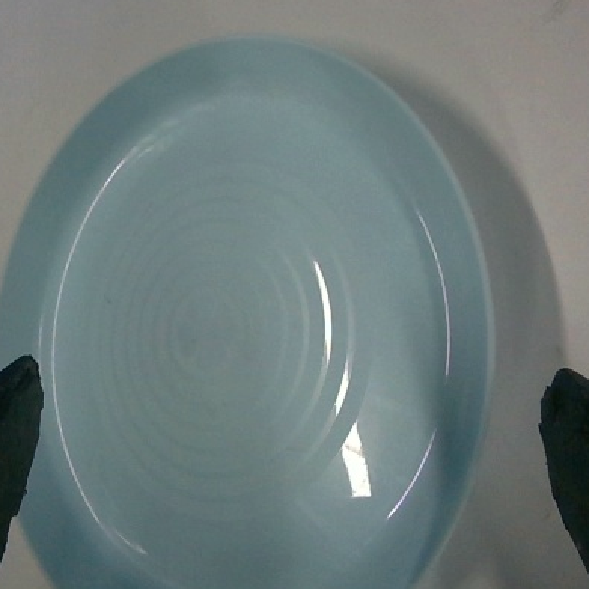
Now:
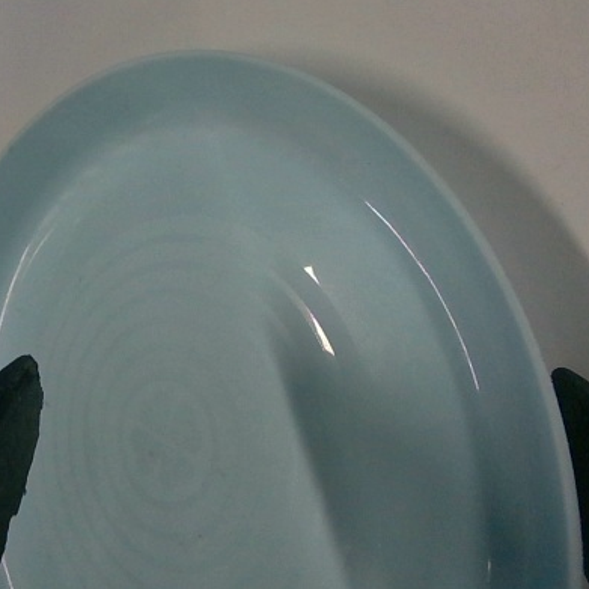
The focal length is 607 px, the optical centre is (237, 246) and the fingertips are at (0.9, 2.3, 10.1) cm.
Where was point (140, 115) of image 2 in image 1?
[217, 81]
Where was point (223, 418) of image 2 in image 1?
[254, 317]
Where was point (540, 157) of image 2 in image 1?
[509, 137]
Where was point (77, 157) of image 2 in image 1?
[159, 109]
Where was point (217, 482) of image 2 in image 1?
[243, 364]
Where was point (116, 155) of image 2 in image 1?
[192, 111]
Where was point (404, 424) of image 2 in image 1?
[390, 330]
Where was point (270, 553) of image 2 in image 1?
[278, 418]
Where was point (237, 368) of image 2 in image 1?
[270, 280]
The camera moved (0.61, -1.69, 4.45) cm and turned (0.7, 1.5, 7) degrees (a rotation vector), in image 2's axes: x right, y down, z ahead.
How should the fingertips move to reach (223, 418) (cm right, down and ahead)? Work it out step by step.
In image 1: (254, 317)
Lens distortion: small
Without the rotation = (254, 317) rotated by (-0.7, -1.5, -7) degrees = (247, 323)
Shift in y = 323 - 418 = -95 px
Pixels from centre = 323 - 246 = 77 px
Depth = (focal length * move down - pixels from centre * move ahead) / shift = (607 * (-1.69) - 77 * 4.45) / (-95) = (-1025.83 - 342.65) / (-95) = -1368.48 / (-95) = 14.4 cm
Right of the camera = (x - centre x) * depth / focal length = (223 - 237) * 14.4 / 607 = -0.3 cm
Down from the camera = (y - centre y) * depth / focal length = (418 - 246) * 14.4 / 607 = 4.1 cm
From the fingertips = (right, down, depth) - fingertips = (-0.3, 4.1, 14.4) - (0.9, 2.3, 10.1) = (-1.2, 1.8, 4.3) cm
Would the fingertips close on that exact spot? no
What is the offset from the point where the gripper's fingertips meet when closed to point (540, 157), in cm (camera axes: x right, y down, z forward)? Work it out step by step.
In image 1: (509, 137)
Lens distortion: small
Without the rotation = (509, 137) rotated by (-0.7, -1.5, -7) degrees = (475, 115)
Shift in x = 475 - 540 = -65 px
Pixels from centre = 475 - 237 = 238 px
Depth = (focal length * move right - pixels from centre * move ahead) / shift = (607 * 0.61 - 238 * 4.45) / (-65) = (370.27 - 1059.1) / (-65) = -688.83 / (-65) = 10.6 cm
Right of the camera = (x - centre x) * depth / focal length = (540 - 237) * 10.6 / 607 = 5.3 cm
Down from the camera = (y - centre y) * depth / focal length = (157 - 246) * 10.6 / 607 = -1.6 cm
From the fingertips = (right, down, depth) - fingertips = (5.3, -1.6, 10.6) - (0.9, 2.3, 10.1) = (4.4, -3.9, 0.5) cm
Would the fingertips close on that exact spot? no
